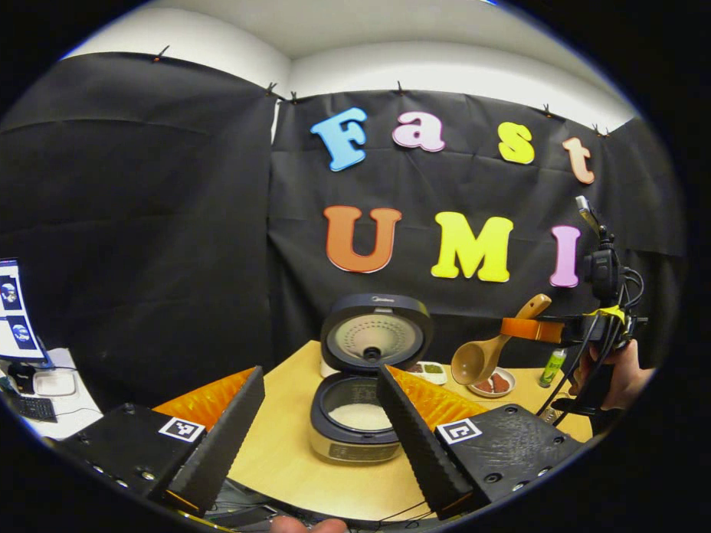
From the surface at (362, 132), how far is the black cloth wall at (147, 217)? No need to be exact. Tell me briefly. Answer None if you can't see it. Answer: I get 0.94 m.
